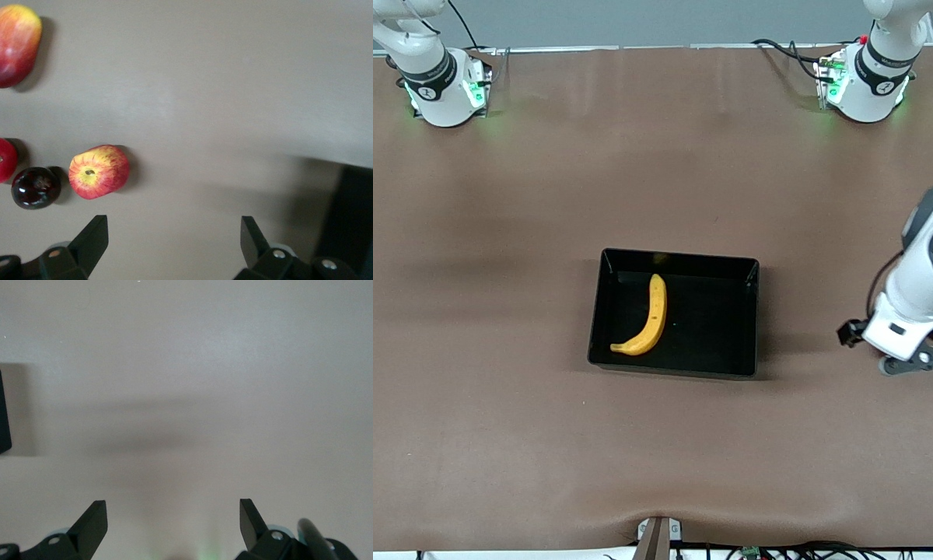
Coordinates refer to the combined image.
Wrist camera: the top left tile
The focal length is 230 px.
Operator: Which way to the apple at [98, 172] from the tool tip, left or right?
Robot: left
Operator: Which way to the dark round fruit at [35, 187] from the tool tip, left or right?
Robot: left
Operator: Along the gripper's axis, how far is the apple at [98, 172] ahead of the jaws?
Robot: 4.5 inches
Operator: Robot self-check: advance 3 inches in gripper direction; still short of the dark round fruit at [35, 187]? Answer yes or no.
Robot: yes
